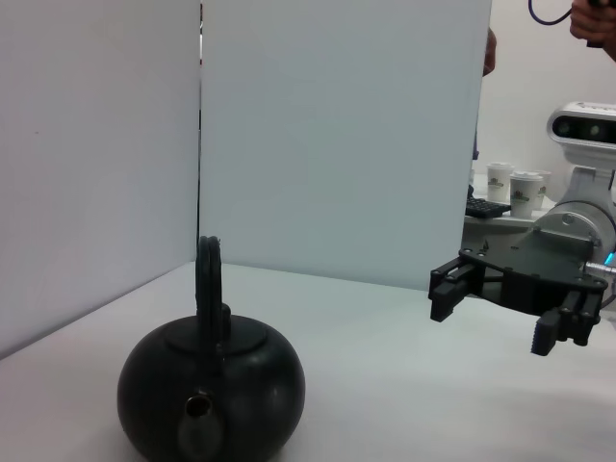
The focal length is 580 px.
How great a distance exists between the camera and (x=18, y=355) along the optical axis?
569mm

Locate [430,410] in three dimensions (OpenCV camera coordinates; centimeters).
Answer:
(11.0, 15.2, 50.3)

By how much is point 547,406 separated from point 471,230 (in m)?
1.254

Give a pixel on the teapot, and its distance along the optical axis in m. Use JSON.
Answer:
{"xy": [213, 395], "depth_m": 0.363}

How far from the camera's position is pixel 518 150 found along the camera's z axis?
2.015 m

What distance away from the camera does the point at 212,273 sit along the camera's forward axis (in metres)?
0.388

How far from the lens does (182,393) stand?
359 mm

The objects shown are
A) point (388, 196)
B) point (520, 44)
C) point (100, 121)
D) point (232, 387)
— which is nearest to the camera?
point (232, 387)

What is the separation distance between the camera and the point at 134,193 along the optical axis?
746mm

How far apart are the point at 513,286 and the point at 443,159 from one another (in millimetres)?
444

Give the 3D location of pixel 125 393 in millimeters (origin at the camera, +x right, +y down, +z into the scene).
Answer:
(-112, 103, 378)

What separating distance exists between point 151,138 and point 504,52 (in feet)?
5.153

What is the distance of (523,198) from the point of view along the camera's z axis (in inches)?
70.88

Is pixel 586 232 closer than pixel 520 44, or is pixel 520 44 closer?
pixel 586 232

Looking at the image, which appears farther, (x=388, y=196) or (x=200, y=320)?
(x=388, y=196)

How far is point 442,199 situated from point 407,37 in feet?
0.742

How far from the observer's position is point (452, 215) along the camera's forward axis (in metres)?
0.827

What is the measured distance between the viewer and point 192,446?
0.355 m
